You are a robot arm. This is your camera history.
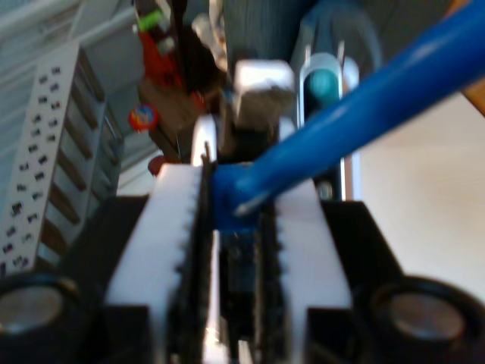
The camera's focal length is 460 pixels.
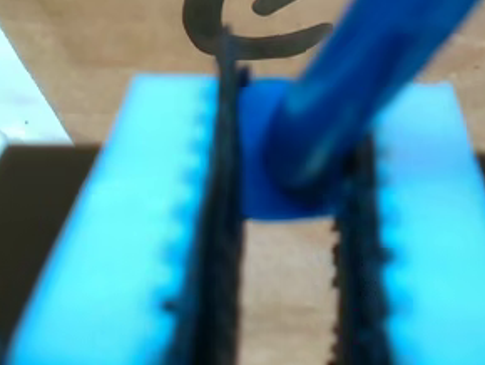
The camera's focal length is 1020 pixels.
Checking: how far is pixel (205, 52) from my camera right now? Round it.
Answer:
0.4 metres
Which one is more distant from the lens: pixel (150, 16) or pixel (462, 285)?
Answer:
Pixel (150, 16)
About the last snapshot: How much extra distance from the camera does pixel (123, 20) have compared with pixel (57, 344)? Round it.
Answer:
0.3 metres
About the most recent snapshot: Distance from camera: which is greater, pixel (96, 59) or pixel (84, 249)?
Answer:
Pixel (96, 59)
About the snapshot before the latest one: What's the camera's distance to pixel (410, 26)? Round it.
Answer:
1.5 metres
